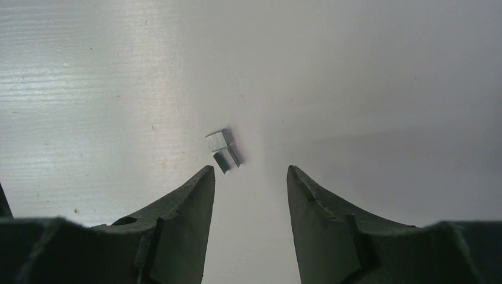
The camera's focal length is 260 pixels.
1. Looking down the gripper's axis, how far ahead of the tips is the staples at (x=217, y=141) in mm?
35mm
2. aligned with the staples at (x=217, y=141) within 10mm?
No
